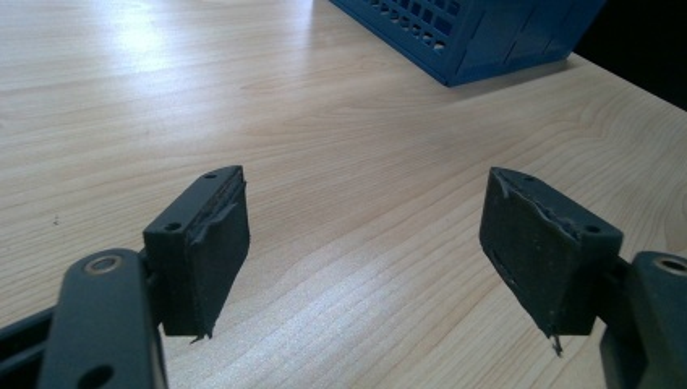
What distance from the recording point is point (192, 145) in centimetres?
23.3

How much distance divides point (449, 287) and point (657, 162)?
0.931 ft

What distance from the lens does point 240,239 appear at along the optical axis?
99mm

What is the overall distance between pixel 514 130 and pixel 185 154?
0.278 metres

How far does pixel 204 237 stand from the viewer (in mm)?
76

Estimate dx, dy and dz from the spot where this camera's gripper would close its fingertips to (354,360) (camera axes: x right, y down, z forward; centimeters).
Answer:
(0.0, 8.0, 5.2)

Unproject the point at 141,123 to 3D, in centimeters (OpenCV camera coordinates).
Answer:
(-13.7, -4.8, 23.7)

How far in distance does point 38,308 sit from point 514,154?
32.2 centimetres

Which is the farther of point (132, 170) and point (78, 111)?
point (78, 111)

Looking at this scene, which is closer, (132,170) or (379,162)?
(132,170)

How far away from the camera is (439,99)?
0.335 m

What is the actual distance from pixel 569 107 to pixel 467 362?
1.067 ft

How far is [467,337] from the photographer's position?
0.581 ft

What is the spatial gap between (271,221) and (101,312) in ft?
0.477

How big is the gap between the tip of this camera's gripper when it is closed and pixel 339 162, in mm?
141

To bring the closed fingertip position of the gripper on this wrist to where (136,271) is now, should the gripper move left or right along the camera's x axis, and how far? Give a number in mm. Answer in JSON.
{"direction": "left", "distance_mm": 45}

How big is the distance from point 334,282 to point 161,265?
122 mm

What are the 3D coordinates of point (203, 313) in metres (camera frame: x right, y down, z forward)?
(-0.030, 0.026, 0.076)

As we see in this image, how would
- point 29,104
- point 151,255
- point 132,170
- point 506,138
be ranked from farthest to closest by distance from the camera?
point 506,138
point 29,104
point 132,170
point 151,255

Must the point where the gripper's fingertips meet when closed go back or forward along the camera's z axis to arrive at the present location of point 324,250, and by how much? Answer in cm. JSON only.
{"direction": "forward", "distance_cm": 8.9}

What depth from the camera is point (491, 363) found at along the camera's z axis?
0.557 ft

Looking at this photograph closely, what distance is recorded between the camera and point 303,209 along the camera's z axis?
0.213 meters

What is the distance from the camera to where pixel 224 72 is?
0.297 meters

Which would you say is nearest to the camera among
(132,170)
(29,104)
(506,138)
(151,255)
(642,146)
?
(151,255)

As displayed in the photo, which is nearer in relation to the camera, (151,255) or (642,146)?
(151,255)

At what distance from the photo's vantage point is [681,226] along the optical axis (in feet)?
0.887

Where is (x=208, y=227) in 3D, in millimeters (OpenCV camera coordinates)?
(-30, 7, 78)
